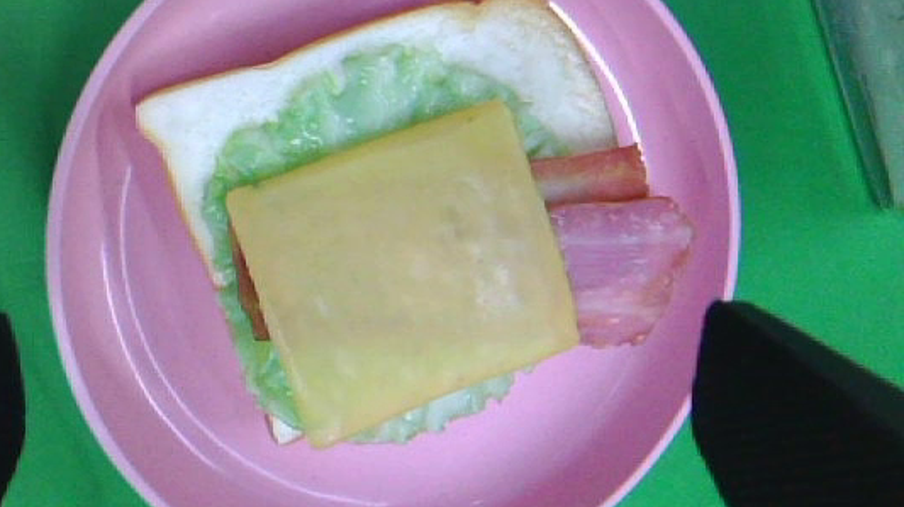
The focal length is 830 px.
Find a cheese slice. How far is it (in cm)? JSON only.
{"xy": [404, 258], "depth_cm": 24.6}
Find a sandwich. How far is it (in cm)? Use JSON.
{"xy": [404, 192], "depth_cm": 24.3}
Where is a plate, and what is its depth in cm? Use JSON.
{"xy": [457, 506], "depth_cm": 27.5}
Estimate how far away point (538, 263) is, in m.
0.254
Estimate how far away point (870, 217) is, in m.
0.321
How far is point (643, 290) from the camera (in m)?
0.262
